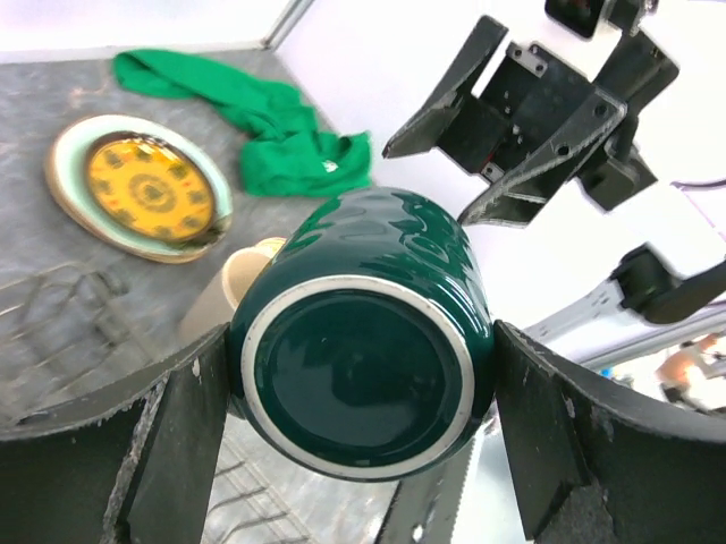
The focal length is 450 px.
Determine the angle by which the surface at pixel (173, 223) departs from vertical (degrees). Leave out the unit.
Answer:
84
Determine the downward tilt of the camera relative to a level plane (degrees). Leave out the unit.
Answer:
35
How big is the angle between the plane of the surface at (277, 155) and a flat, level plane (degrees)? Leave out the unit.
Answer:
11
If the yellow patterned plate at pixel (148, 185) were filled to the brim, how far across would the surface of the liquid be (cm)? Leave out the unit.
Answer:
13
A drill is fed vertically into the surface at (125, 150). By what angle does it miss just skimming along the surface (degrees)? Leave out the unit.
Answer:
75
